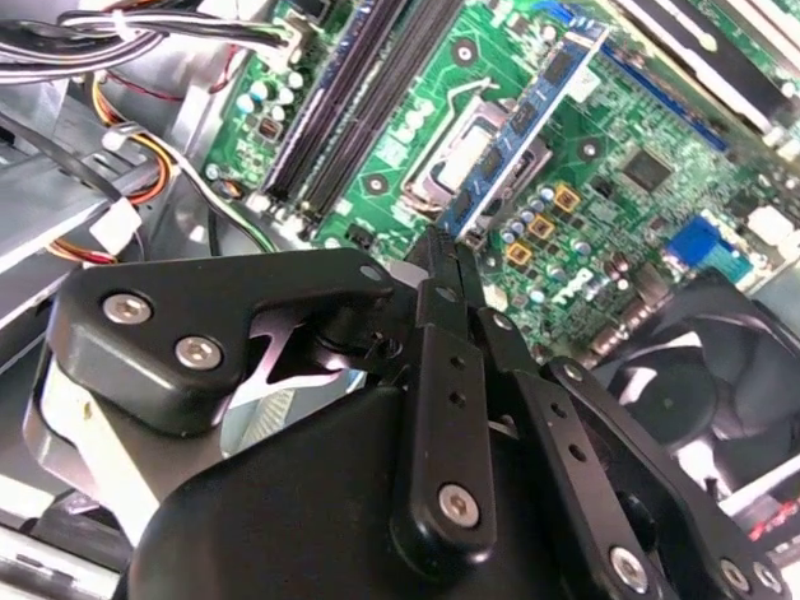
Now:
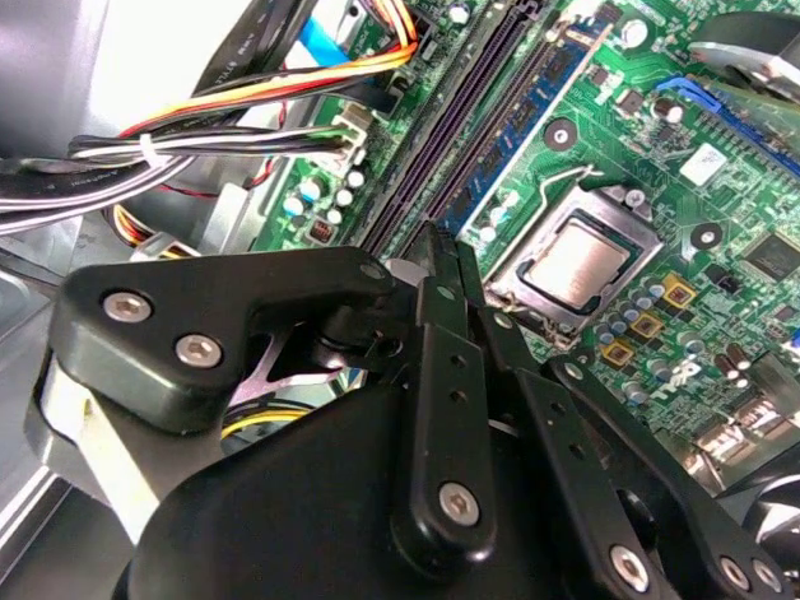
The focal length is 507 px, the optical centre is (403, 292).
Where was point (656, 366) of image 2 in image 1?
[554, 268]
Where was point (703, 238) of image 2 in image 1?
[586, 151]
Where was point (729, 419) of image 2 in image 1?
[620, 326]
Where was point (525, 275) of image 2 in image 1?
[438, 177]
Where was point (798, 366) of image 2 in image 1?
[673, 276]
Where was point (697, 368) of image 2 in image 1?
[589, 275]
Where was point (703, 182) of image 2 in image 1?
[583, 100]
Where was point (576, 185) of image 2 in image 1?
[477, 96]
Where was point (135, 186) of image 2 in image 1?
[110, 57]
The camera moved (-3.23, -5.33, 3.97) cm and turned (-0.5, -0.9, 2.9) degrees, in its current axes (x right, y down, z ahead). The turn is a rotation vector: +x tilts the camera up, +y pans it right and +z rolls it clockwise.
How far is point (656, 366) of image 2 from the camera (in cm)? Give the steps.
Same point in image 1: (554, 268)
Lens distortion: small
Corrected for the turn = (554, 268) rotated by (0.5, 0.9, -2.9) degrees = (561, 256)
Parallax in y = 256 - 366 = -110 px
Pixels from centre = 256 - 292 = -36 px
Depth = (focal length × move down - pixels from centre × move ahead) / parallax = (507 × (-5.33) - (-36) × 3.97) / (-110) = (-2702.31 - (-142.92)) / (-110) = -2559.39 / (-110) = 23.3 cm
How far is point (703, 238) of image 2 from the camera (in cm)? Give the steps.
Same point in image 1: (586, 151)
Lens distortion: small
Corrected for the turn = (586, 151) rotated by (0.5, 0.9, -2.9) degrees = (588, 136)
Parallax in x = 588 - 703 = -115 px
Pixels from centre = 588 - 403 = 185 px
Depth = (focal length × move right - pixels from centre × move ahead) / parallax = (507 × (-3.23) - 185 × 3.97) / (-115) = (-1637.61 - 734.45) / (-115) = -2372.06 / (-115) = 20.6 cm
